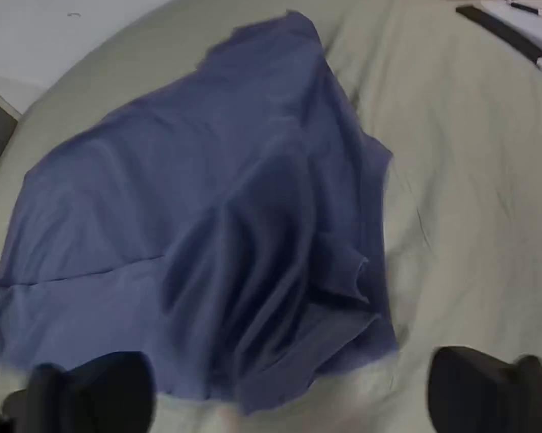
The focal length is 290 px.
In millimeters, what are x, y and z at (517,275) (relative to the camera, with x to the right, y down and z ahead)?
(160, 38, 139)

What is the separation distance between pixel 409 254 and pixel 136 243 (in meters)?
0.23

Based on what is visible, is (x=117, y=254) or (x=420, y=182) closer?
(x=420, y=182)

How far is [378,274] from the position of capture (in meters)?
0.17

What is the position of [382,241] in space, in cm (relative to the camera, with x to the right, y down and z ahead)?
(7.3, 1.7, 18.0)

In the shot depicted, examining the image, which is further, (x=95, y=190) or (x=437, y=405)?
(x=95, y=190)

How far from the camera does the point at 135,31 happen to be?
667 mm

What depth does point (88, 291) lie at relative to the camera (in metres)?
0.25

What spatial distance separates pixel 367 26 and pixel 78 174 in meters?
0.43

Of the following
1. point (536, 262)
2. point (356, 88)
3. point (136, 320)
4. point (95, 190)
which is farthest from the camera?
point (95, 190)

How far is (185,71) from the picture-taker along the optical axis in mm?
386

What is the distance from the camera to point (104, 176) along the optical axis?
1.017 ft

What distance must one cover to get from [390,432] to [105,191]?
34.8 cm

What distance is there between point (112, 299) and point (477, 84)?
0.40 m

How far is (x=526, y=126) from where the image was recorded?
0.18 metres

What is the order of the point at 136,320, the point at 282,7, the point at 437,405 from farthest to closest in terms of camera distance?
the point at 282,7 > the point at 136,320 > the point at 437,405

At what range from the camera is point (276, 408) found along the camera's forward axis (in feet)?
0.52

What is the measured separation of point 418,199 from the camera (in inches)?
7.38

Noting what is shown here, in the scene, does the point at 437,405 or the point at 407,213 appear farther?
the point at 407,213

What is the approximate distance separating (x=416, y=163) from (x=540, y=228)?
0.352 ft

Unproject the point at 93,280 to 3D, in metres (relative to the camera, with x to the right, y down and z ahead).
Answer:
(-0.182, 0.064, 0.255)

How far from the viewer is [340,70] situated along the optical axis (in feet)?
0.89

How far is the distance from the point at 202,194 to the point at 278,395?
6.63 inches
